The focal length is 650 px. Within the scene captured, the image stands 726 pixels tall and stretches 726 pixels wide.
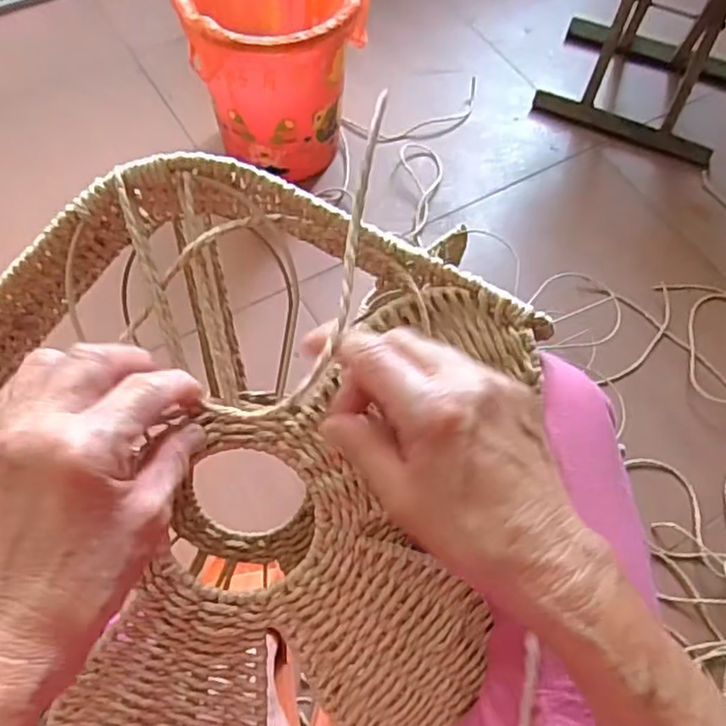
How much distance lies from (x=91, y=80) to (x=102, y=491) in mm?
1140

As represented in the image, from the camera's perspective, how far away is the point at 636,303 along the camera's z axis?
97.8cm

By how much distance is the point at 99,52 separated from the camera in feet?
3.909

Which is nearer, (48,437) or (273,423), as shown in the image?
(48,437)

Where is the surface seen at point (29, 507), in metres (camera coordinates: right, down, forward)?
(-0.126, 0.056, 0.246)

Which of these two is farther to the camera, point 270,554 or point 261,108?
point 261,108

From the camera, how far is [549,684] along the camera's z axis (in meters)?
0.317

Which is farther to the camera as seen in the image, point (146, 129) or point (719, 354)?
point (146, 129)

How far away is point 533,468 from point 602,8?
1.283m

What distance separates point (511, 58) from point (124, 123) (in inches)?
27.23

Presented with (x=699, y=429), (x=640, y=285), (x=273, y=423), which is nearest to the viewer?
(x=273, y=423)

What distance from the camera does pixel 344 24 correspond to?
0.885 meters

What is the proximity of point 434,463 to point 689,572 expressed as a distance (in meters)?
0.686

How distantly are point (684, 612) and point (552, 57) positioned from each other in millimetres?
964

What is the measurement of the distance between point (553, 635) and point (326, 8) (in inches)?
37.82

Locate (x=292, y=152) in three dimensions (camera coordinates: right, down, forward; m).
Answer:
(-0.106, -0.316, 1.030)

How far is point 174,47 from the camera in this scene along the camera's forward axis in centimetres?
117.9

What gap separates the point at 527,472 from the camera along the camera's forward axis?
27.0 centimetres

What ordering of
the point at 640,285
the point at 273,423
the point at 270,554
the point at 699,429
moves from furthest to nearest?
1. the point at 640,285
2. the point at 699,429
3. the point at 270,554
4. the point at 273,423

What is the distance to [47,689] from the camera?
238 mm

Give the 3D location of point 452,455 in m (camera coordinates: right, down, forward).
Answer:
(0.036, 0.038, 0.260)

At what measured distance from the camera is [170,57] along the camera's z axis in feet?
3.859

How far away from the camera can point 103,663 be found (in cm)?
33.6
